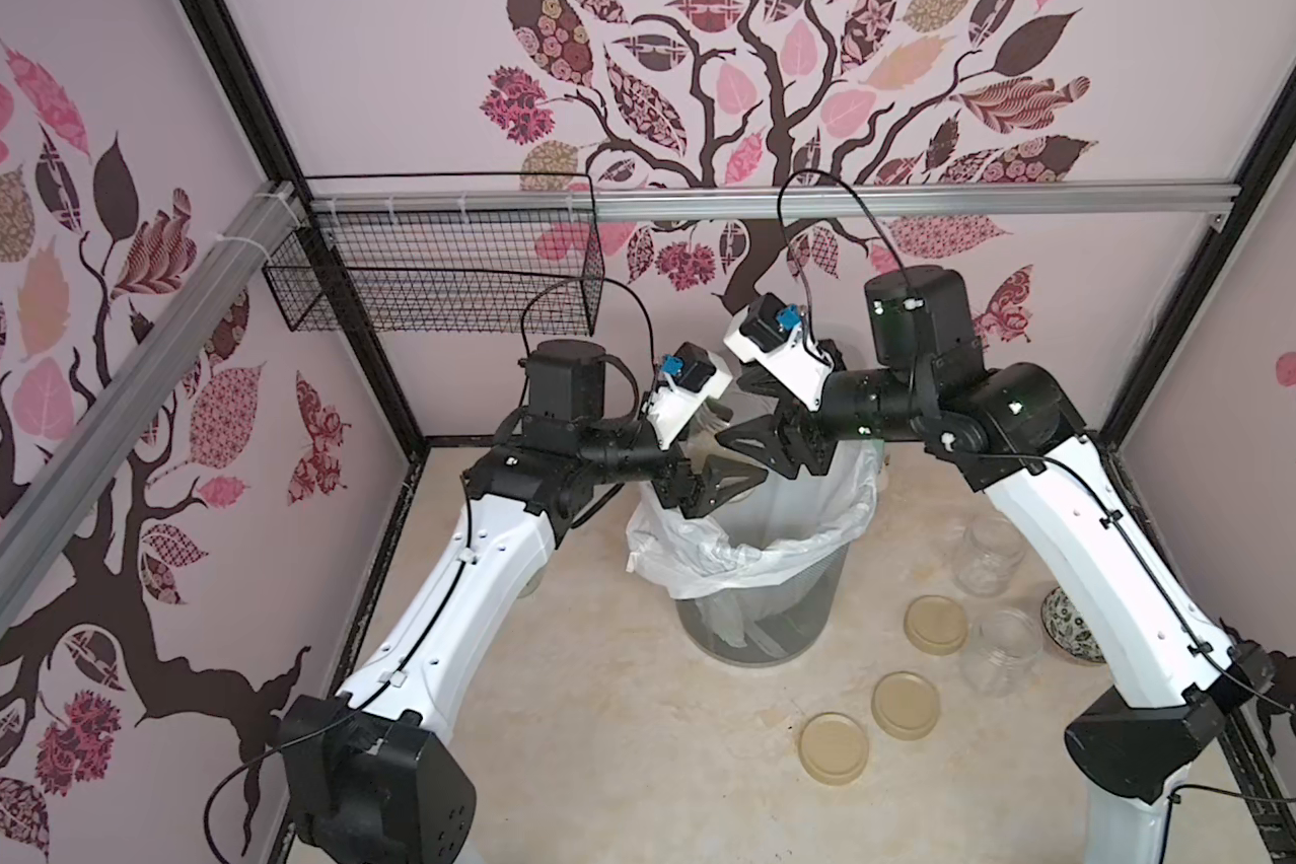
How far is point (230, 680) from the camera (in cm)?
84.9
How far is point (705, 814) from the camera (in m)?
0.863
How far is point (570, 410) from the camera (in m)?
0.599
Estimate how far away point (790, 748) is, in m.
0.900
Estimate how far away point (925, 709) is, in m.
0.929
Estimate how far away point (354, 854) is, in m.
0.462
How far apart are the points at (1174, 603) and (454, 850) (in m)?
0.502
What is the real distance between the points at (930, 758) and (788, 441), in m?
0.511
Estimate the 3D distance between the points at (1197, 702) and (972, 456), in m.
0.205
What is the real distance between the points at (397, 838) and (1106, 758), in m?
0.475
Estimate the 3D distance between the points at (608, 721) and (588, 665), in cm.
8.7
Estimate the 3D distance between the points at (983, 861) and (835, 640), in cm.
31.0
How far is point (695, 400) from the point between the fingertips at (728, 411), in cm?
3.7
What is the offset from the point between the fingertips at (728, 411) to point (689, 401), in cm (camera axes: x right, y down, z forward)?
-3.5, -0.6, -1.9
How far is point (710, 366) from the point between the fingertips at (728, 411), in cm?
5.0
